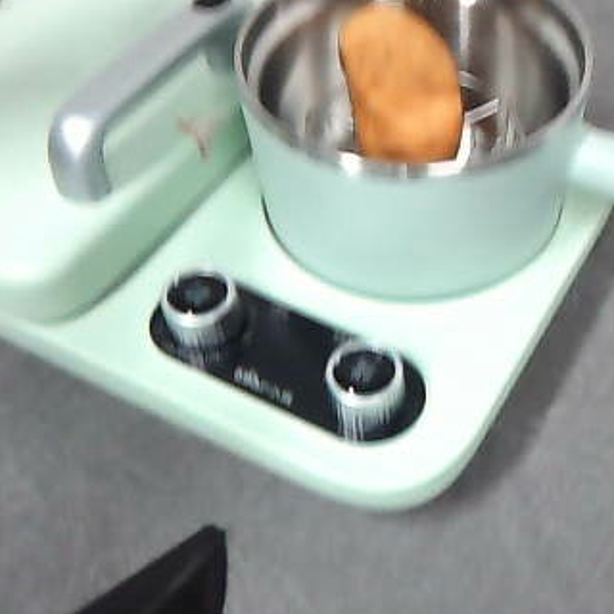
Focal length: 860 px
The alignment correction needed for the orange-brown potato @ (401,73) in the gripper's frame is 12 mm left and 46 mm up.
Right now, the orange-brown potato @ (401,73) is 292 mm from the gripper tips.
